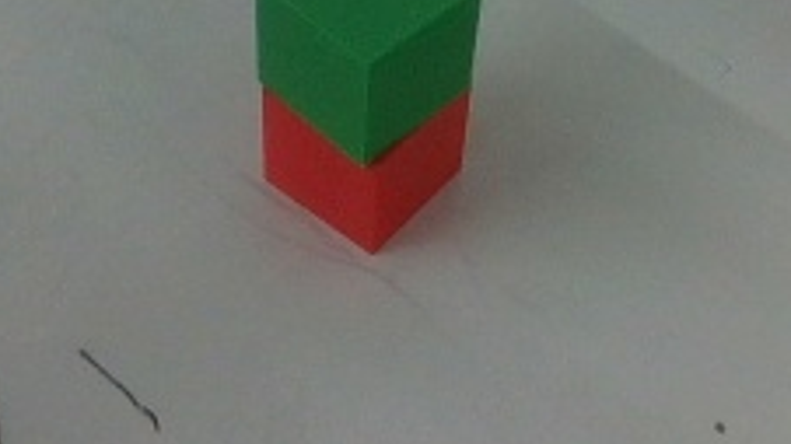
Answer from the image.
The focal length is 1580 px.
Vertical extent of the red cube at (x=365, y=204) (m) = 0.043
